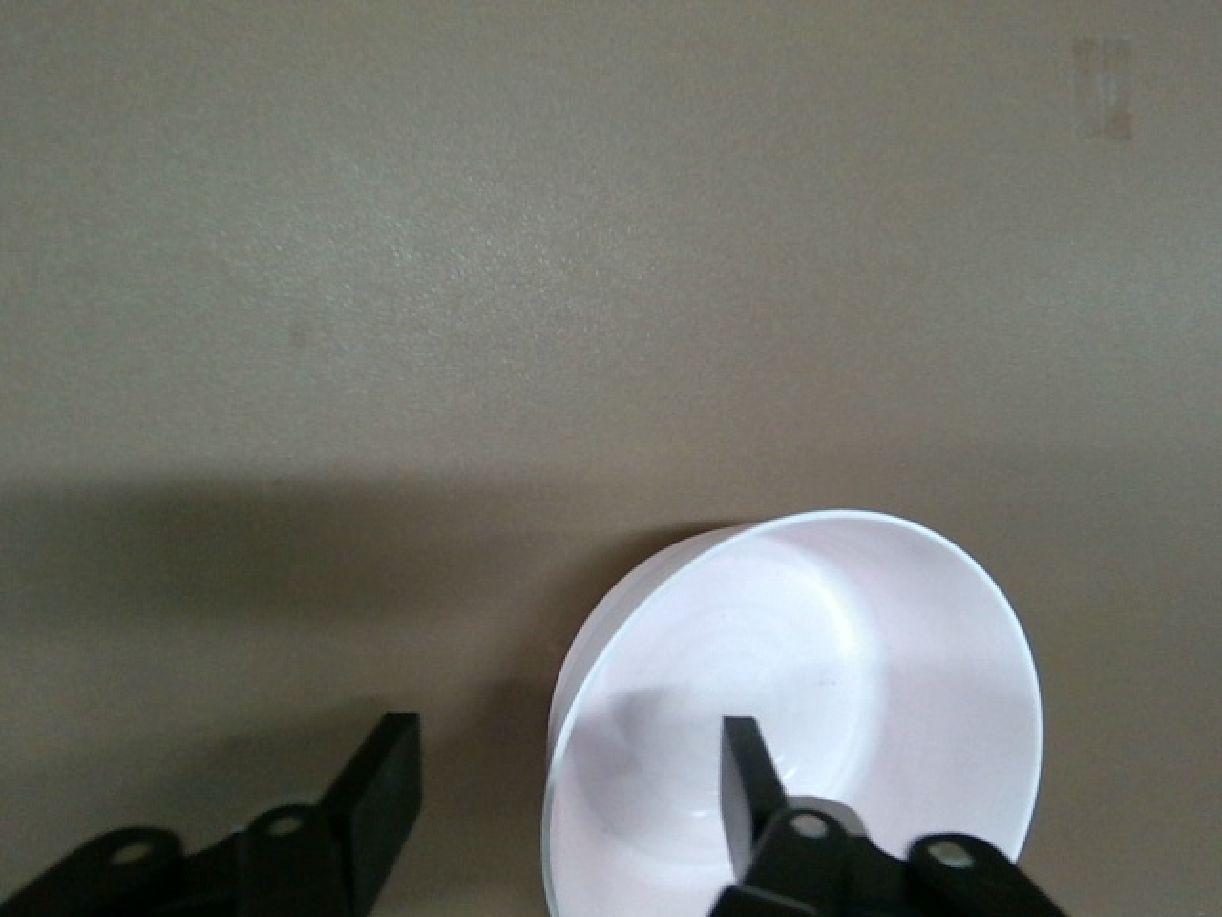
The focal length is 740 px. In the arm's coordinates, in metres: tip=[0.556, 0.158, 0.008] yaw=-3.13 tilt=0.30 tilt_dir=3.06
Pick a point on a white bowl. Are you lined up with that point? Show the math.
White bowl: pixel (846, 629)
Going straight down, the gripper lands at: (552, 710)
Offset right in the image ≈ 0.080 m
Offset up in the image ≈ 0.013 m
Image right, in the arm's axes = (cos(yaw), sin(yaw)) = (cos(-3.13), sin(-3.13)) = (-1.000, -0.012)
Image up, in the arm's axes = (-sin(yaw), cos(yaw)) = (0.012, -1.000)
Move = offset right × image right + offset up × image up = 0.080 × (-1.000, -0.012) + 0.013 × (0.012, -1.000) = (-0.080, -0.014) m
Goal = tip + move = (0.556, 0.158) + (-0.080, -0.014) = (0.476, 0.144) m
Distance to move = √((-0.080)² + (-0.014)²) = 0.081 m
Lined up (within 0.02 m)? 0.081 ≥ 0.02, so no
